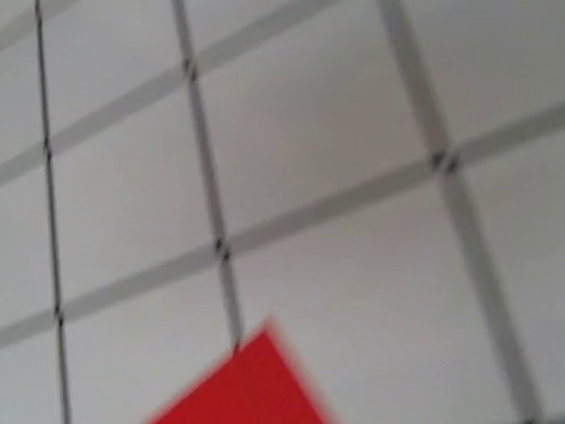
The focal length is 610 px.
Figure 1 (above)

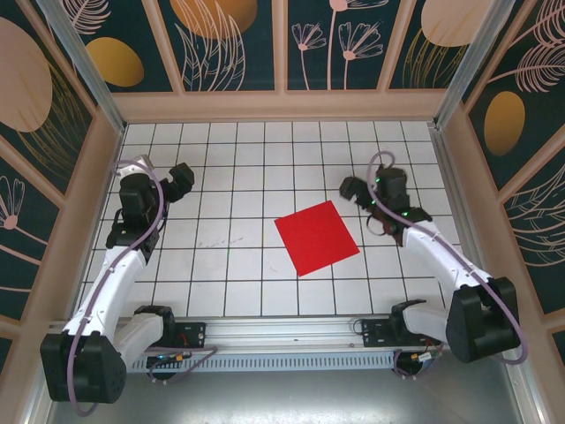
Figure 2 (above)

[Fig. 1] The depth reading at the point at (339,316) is 23.3 cm.
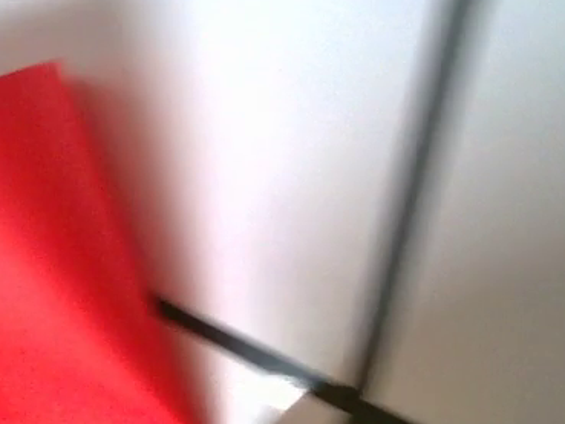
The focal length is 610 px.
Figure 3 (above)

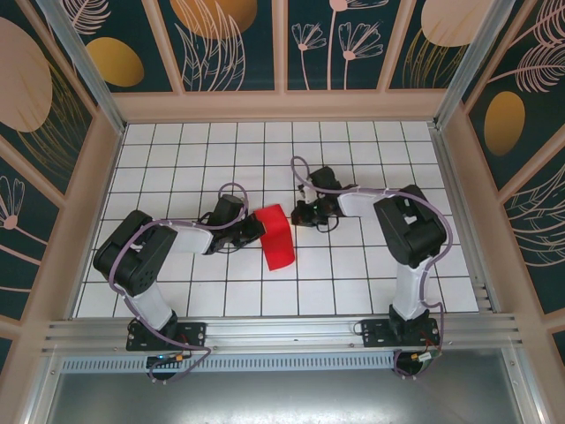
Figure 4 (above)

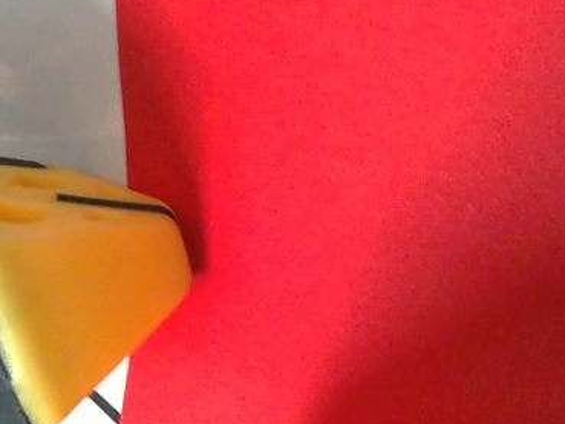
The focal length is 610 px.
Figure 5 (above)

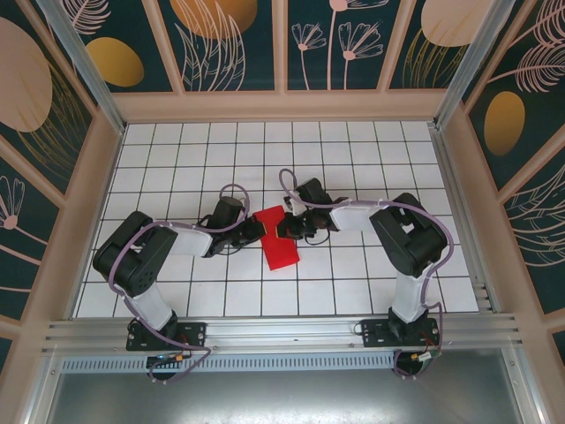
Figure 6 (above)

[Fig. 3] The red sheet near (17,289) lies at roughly 11.0 cm from the camera.
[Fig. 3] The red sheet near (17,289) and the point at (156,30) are 5.5 cm apart.
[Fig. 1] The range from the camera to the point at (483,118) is 23.4 cm.
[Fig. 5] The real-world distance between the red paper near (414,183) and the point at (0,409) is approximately 7.2 cm.
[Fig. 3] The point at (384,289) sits 7.8 cm from the camera.
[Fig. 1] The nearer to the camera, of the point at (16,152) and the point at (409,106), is the point at (409,106).
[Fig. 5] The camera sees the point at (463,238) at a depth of 8.3 cm.
